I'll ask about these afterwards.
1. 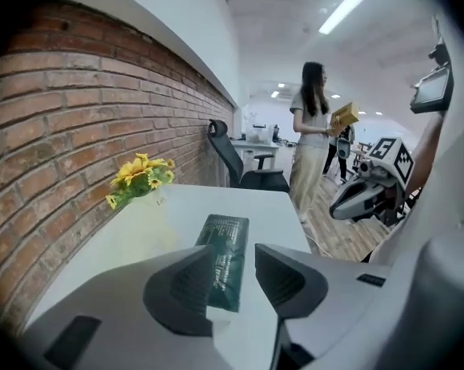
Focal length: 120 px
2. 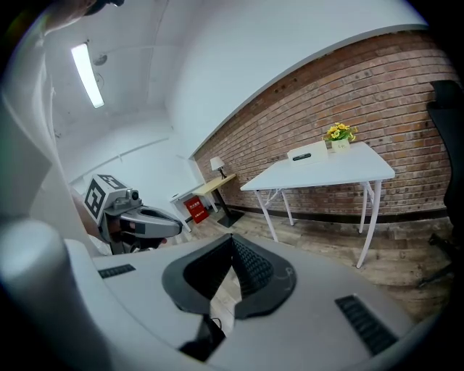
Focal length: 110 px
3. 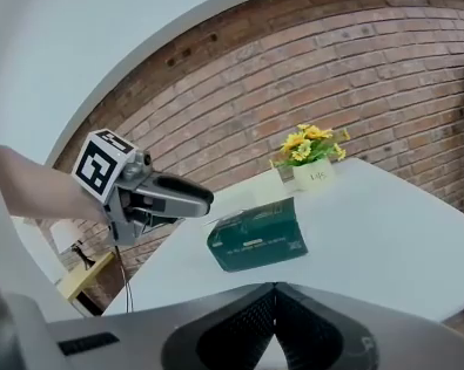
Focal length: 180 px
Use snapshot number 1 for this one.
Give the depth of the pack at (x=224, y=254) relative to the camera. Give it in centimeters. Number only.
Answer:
15.1
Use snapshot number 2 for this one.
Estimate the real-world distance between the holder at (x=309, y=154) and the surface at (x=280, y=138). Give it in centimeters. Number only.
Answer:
46.5
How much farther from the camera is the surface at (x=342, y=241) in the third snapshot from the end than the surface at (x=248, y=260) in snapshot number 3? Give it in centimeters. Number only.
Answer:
65.4
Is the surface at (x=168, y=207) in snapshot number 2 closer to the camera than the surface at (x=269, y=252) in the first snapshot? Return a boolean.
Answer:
False
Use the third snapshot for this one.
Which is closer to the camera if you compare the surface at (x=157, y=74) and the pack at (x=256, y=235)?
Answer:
pack at (x=256, y=235)
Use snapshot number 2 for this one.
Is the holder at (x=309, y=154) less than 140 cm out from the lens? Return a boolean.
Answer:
True
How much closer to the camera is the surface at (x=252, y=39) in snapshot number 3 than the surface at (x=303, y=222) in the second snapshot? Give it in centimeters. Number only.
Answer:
51.9
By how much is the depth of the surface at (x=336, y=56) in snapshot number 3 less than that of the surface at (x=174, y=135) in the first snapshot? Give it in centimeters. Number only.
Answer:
16.3
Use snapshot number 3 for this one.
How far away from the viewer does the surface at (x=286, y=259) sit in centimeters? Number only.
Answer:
26.4
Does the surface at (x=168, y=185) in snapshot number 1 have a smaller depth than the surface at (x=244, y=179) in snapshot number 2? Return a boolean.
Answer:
True
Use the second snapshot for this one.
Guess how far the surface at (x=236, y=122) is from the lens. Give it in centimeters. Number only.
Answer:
125.1
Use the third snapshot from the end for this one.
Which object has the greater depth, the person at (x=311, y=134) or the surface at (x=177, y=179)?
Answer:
person at (x=311, y=134)
